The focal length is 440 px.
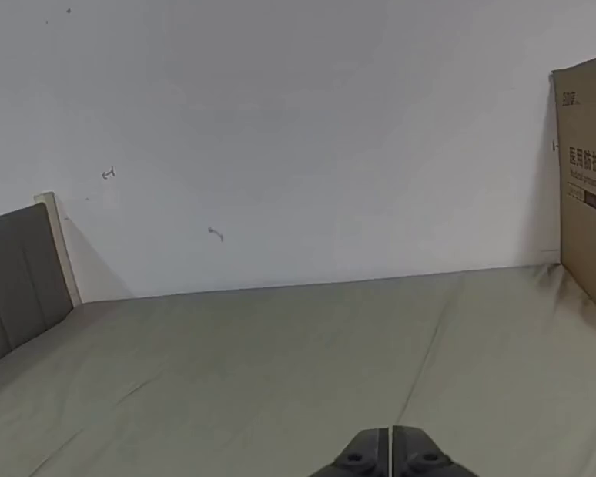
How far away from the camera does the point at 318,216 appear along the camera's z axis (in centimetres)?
115.3

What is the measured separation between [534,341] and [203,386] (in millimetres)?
586

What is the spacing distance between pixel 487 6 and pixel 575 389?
89.4 centimetres

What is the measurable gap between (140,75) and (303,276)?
747 mm

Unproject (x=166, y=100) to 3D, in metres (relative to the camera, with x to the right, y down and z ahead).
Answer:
(-0.381, -0.384, 1.180)

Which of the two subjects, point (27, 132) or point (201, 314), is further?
point (27, 132)

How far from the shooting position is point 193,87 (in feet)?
3.775

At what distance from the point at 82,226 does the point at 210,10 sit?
78.5 cm

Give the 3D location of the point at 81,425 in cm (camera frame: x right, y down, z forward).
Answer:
(-38.6, 31.0, 66.2)

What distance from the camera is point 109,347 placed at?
3.235ft

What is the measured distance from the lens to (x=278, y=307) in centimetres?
105.1

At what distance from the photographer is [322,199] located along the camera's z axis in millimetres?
1138

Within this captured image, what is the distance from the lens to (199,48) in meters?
1.119

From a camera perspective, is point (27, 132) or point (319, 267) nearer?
point (319, 267)

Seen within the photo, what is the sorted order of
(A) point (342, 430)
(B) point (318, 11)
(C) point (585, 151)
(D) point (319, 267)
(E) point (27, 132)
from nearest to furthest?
(A) point (342, 430) < (C) point (585, 151) < (B) point (318, 11) < (D) point (319, 267) < (E) point (27, 132)

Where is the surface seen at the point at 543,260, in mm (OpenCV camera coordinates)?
(646, 55, 1030)

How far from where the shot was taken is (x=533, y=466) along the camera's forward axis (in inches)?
15.78

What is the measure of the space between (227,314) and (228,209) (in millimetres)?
306

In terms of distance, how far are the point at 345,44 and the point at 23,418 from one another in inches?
42.88

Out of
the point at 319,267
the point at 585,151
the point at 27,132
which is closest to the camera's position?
the point at 585,151

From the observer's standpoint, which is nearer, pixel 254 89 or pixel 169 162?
pixel 254 89

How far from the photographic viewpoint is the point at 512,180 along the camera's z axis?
100.1 cm

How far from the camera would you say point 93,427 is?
655 mm
